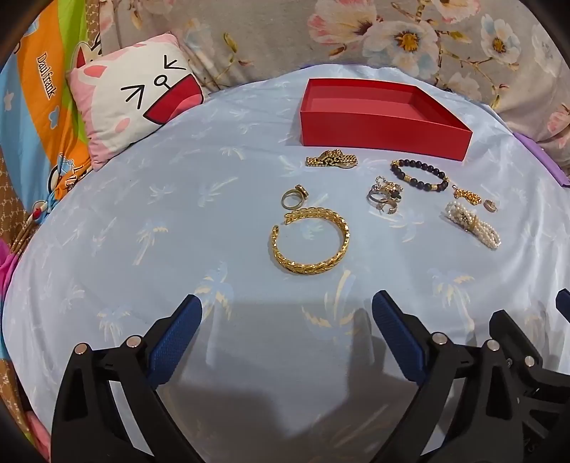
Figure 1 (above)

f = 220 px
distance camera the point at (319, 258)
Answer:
Approximately 15.2 cm.
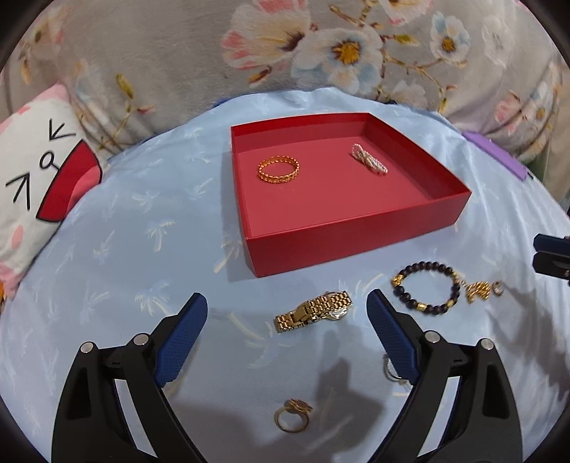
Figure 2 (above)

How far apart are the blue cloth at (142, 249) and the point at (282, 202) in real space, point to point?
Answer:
That's roughly 16.8 cm.
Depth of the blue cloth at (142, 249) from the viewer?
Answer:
I'd say 20.5 cm.
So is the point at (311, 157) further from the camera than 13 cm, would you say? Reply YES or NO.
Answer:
YES.
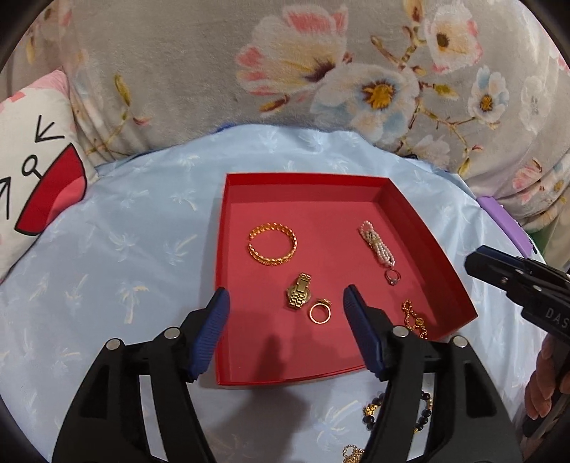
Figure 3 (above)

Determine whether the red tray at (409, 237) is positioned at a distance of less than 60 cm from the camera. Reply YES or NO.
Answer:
YES.
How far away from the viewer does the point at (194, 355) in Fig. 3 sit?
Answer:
6.4 cm, roughly.
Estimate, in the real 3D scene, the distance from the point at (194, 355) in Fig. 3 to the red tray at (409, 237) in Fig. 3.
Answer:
roughly 28.5 cm
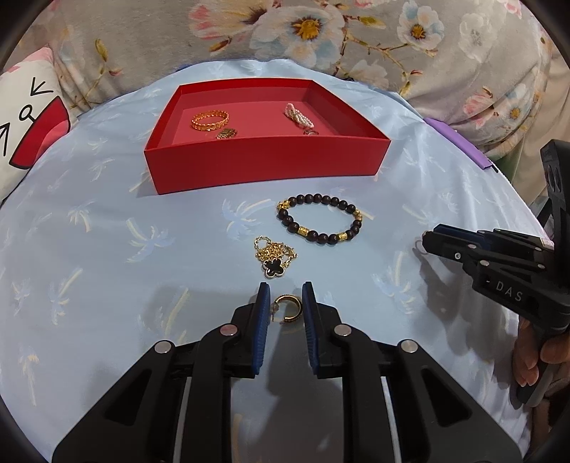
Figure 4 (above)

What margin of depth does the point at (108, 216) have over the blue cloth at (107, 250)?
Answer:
I'd say 2.2 cm.
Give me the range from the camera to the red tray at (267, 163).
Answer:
The red tray at (267, 163) sits about 18.9 cm away.
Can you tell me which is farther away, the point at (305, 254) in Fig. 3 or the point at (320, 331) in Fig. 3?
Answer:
The point at (305, 254) in Fig. 3 is further away.
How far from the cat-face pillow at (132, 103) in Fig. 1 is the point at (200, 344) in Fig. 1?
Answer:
That's roughly 53.3 cm.
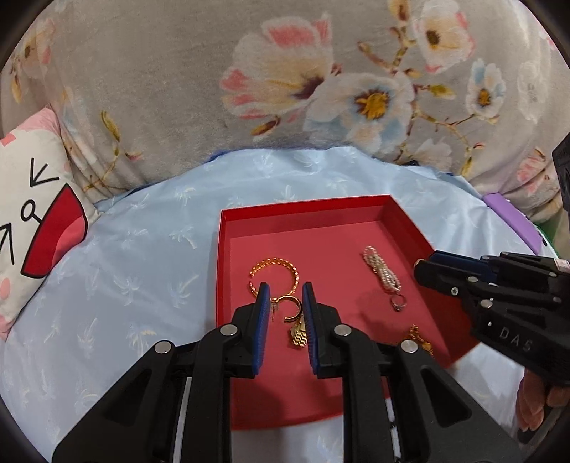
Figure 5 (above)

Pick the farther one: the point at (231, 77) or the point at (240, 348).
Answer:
The point at (231, 77), by depth.
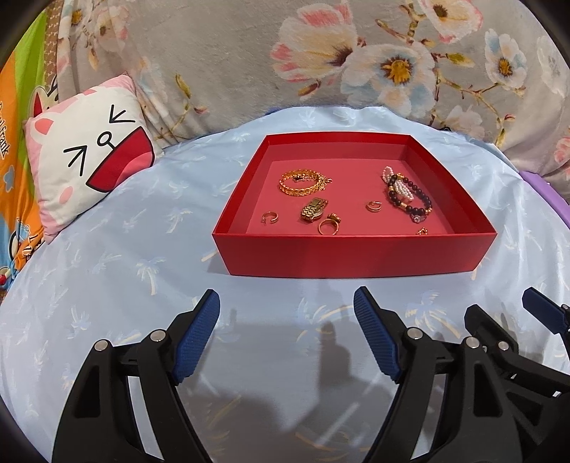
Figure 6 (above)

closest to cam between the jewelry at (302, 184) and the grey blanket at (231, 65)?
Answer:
The jewelry is closest.
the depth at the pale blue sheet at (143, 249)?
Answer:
It's 22.3 cm away.
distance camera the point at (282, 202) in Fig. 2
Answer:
Depth: 24.4 cm.
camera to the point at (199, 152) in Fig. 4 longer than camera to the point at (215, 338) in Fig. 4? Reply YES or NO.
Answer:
YES.
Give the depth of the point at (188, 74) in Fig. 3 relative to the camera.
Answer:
The point at (188, 74) in Fig. 3 sits about 27.1 cm away.
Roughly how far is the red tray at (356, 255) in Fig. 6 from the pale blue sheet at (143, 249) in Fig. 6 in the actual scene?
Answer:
Around 23.3 cm.
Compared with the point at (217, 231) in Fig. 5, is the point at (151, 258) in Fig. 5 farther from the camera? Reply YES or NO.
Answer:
NO.
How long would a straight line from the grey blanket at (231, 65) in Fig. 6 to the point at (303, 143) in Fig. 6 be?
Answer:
Around 25.9 cm, point to point.
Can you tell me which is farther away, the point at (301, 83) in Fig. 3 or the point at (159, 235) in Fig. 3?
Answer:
The point at (301, 83) in Fig. 3 is further.
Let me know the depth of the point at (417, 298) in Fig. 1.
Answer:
Maybe 12.0 cm.
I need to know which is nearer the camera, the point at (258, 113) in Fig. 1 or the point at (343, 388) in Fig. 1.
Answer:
Looks like the point at (343, 388) in Fig. 1.
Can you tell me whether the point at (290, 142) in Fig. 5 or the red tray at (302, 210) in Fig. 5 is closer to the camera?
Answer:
The red tray at (302, 210) in Fig. 5, it seems.
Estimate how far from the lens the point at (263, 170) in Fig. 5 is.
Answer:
Its depth is about 37.2 cm.
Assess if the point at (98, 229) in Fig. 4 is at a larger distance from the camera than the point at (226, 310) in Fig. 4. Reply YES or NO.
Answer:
YES.
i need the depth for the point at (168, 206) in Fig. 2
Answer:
That's 25.3 cm.
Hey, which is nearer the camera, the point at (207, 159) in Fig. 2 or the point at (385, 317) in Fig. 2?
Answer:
It looks like the point at (385, 317) in Fig. 2 is nearer.
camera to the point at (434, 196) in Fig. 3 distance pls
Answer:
Estimated at 34.3 cm.
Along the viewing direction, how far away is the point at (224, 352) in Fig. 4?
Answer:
Depth: 6.4 cm.
